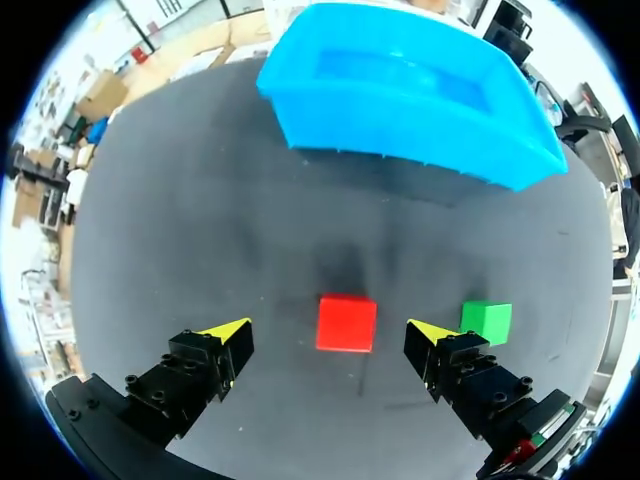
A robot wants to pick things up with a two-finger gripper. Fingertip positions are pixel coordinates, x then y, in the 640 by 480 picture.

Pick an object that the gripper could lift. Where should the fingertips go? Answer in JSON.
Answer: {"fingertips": [[301, 315], [384, 318]]}

